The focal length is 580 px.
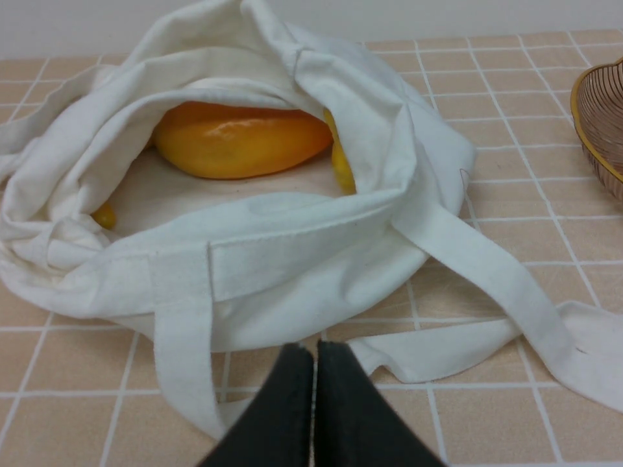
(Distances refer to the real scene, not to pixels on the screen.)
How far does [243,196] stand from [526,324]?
0.617ft

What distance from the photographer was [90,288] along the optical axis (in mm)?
243

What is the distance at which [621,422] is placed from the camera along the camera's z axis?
256 mm

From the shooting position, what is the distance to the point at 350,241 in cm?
26.2

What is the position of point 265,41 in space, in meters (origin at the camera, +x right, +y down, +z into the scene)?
(-0.025, -0.102, 0.313)

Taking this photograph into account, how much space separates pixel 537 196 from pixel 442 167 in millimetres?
92

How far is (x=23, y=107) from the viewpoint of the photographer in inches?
18.24

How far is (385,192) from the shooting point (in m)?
0.258

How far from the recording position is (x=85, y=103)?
0.314 meters

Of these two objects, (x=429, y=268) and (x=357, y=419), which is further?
(x=429, y=268)

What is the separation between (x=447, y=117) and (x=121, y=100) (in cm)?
24.6

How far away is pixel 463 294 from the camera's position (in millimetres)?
312

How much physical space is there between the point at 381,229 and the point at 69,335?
0.163 meters

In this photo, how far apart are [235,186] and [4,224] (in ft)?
0.465

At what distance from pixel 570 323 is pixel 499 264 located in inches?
2.17

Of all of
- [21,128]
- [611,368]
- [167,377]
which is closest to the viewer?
[167,377]

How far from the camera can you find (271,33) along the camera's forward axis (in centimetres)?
30.9

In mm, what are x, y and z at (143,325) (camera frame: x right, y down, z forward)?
(-73, 40, 255)

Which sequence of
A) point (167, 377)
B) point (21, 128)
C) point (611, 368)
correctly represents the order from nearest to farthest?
point (167, 377)
point (611, 368)
point (21, 128)

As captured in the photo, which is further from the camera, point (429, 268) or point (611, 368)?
point (429, 268)

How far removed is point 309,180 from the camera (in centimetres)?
38.3

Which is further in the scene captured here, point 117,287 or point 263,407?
point 117,287

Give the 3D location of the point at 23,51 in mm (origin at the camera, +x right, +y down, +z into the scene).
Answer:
(-256, -162, 523)
